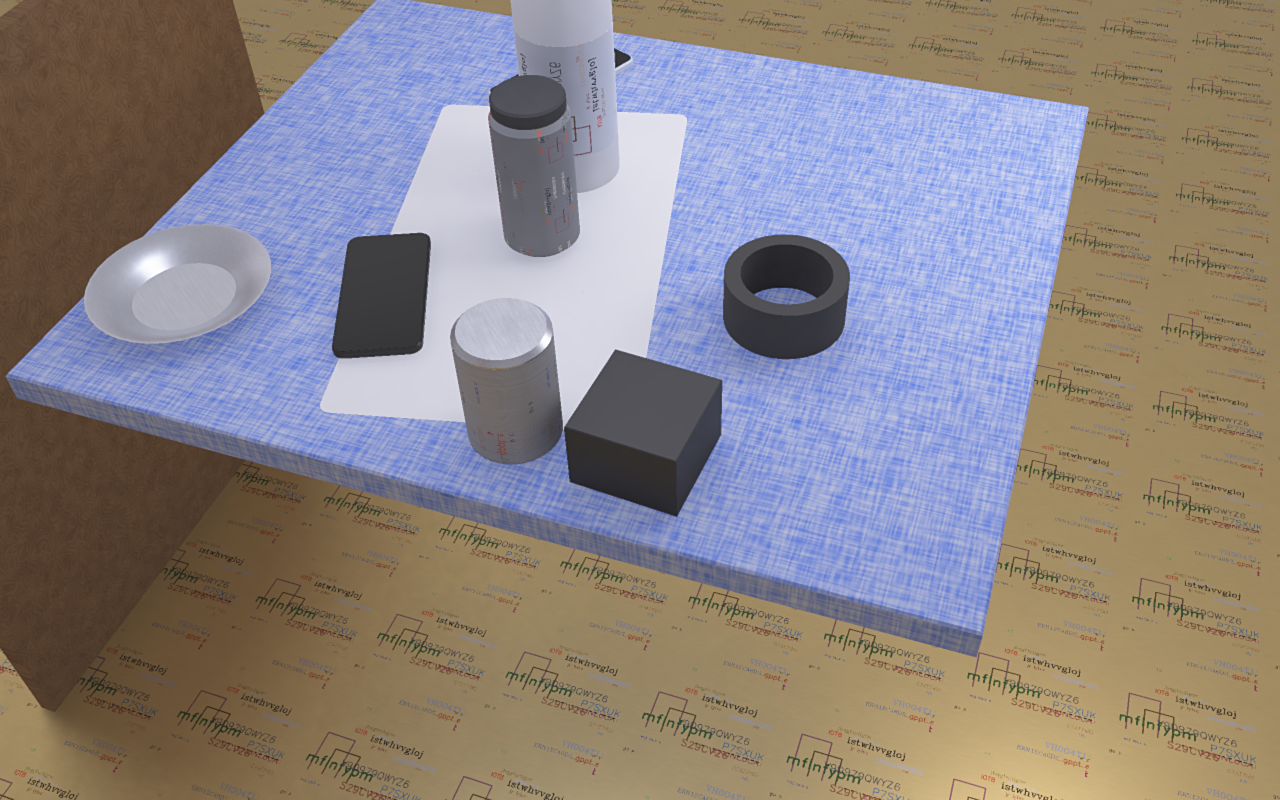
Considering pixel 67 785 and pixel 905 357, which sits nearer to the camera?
pixel 905 357

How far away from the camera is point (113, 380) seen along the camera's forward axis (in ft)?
3.434

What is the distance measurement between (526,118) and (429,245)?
6.86 inches

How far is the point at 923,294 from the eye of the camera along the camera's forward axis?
1.091 meters

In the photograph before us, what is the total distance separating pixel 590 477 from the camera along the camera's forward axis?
3.079 ft

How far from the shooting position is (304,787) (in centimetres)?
148.4

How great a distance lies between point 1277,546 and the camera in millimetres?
1684

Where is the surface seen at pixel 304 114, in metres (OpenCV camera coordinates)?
(-0.347, -0.295, 1.315)

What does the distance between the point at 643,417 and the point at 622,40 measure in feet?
2.080

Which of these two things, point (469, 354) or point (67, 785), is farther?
point (67, 785)

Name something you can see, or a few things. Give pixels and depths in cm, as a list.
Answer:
- plate (177, 283): 112.5 cm
- jar (534, 165): 106.3 cm

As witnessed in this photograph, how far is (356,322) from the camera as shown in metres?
1.075

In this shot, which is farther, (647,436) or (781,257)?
(781,257)

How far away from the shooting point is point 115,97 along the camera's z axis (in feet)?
4.672

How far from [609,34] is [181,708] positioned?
987 mm

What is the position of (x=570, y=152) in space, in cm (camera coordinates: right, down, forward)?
(-5.9, -21.1, 108.2)

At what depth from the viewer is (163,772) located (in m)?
1.503

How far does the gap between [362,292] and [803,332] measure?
382mm
